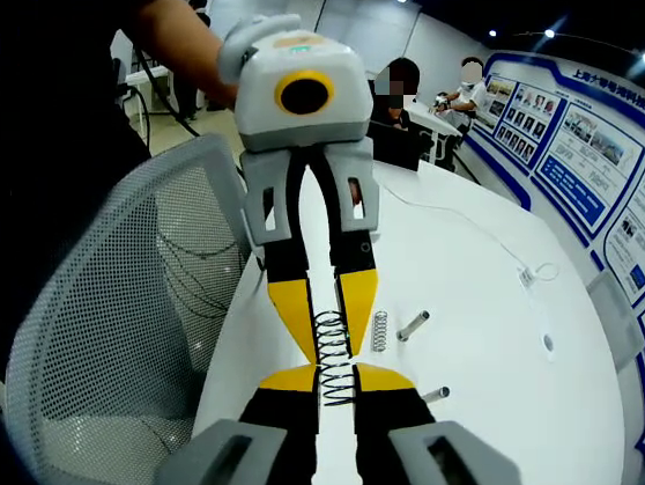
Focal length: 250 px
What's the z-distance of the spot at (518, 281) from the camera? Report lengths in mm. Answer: 428 mm
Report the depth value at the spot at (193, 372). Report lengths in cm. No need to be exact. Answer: 24 cm
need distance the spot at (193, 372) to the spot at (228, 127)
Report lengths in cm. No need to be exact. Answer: 306 cm
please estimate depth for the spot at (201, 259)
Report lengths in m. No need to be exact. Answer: 0.28 m
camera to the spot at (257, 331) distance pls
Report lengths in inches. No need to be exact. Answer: 10 in
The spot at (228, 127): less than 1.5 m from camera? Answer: no
